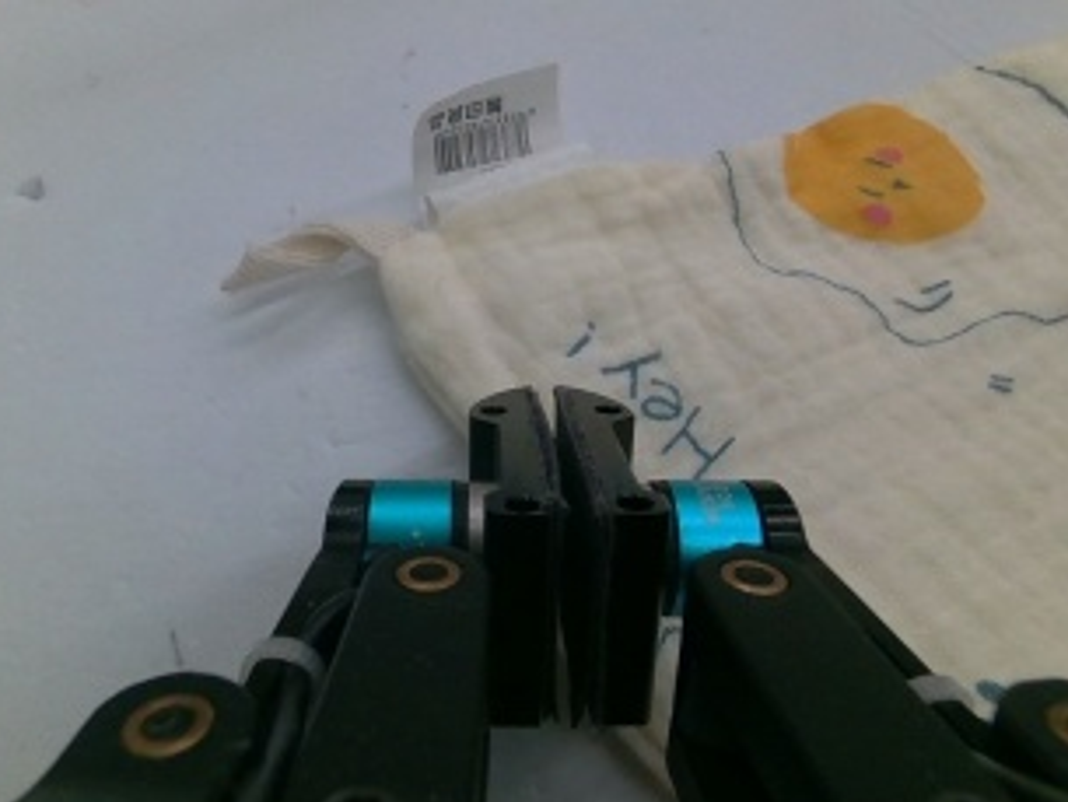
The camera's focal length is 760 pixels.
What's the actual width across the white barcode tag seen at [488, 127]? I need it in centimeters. 1.6 centimeters
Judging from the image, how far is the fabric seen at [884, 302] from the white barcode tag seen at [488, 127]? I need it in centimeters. 8.0 centimeters
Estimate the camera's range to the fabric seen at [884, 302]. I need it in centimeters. 13.2 centimeters
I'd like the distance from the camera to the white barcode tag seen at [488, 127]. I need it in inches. 5.9 inches
